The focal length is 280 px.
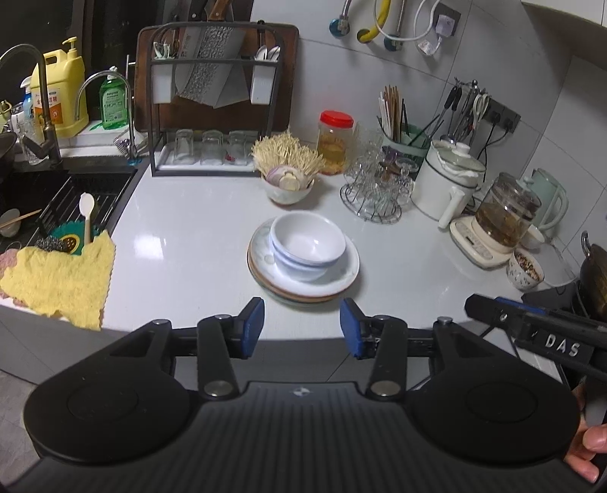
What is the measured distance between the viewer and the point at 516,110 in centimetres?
79.4

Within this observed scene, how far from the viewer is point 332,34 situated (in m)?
0.612

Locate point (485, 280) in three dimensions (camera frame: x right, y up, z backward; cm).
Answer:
(45.0, -10.2, -59.9)

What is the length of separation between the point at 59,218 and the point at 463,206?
1111mm

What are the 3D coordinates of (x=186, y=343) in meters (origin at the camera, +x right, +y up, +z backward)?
(-0.042, -0.037, -0.092)

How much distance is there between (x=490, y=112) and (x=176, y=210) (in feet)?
3.455

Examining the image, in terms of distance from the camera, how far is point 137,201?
558mm

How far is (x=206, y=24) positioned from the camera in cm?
42.9

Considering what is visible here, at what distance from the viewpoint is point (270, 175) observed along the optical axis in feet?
1.878

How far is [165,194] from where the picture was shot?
23.46 inches

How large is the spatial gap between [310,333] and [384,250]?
10.75 inches

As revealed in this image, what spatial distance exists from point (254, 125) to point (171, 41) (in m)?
0.312

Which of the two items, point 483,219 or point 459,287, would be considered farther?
point 483,219

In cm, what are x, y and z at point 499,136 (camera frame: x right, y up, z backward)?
(76.8, 40.2, -87.1)

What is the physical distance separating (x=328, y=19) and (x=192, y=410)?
813 millimetres

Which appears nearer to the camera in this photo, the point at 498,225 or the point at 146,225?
the point at 146,225

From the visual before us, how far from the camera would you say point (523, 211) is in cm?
54.9

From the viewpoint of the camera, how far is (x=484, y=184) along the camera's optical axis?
1.002 meters

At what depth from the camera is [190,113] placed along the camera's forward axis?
636 mm

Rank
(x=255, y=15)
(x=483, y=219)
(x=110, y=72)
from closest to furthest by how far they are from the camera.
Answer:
(x=110, y=72) → (x=255, y=15) → (x=483, y=219)

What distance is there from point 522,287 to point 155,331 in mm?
797

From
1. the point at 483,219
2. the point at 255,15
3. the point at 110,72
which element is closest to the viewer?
the point at 110,72

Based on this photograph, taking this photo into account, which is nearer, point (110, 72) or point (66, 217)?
point (110, 72)
